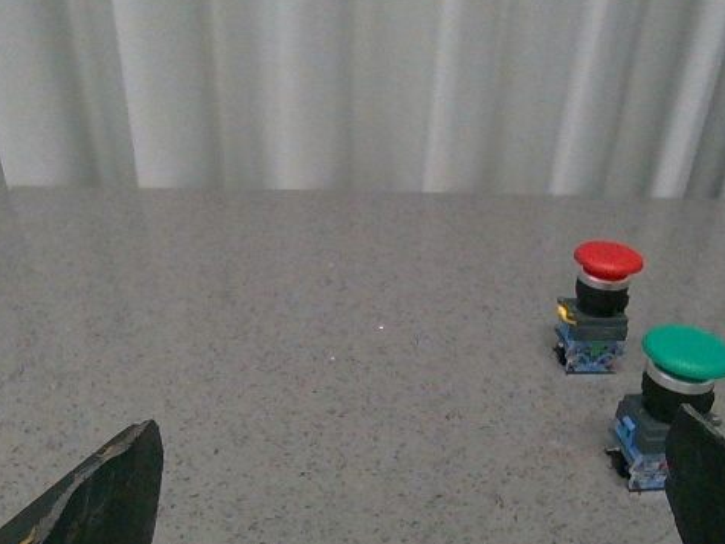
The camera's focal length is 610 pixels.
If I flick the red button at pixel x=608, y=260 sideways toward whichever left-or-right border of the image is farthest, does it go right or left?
left
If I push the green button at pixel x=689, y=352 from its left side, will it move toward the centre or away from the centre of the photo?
away from the centre
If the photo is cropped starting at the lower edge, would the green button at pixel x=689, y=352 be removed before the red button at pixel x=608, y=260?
yes
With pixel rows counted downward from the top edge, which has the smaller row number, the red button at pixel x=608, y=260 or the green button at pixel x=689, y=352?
the red button
